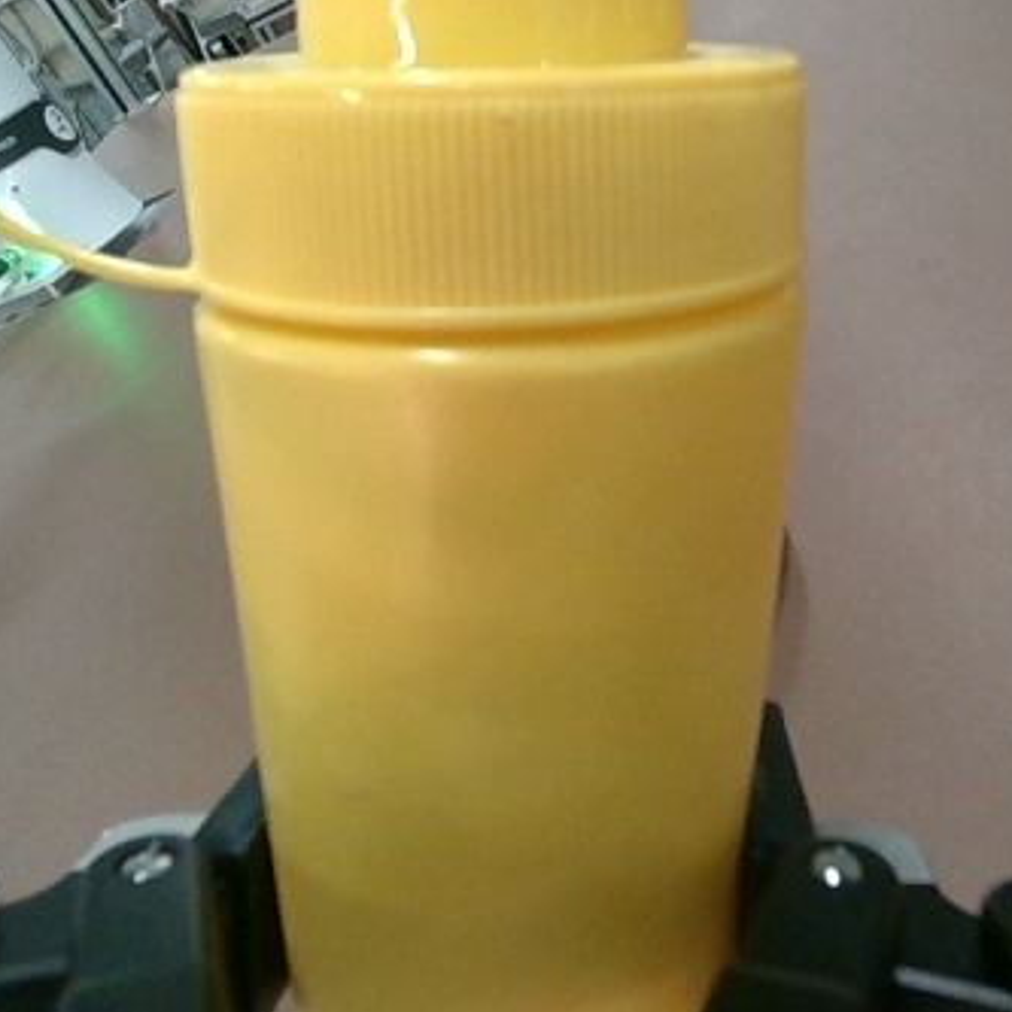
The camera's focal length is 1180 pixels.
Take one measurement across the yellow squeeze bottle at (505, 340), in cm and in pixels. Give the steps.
Physical span ≈ 4.8 cm
Endpoints: (199, 340), (797, 340)
Span in the image = 797 − 199 = 598 px
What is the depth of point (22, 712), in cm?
51.8
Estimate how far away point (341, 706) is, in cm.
9.7
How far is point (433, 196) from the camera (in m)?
0.081
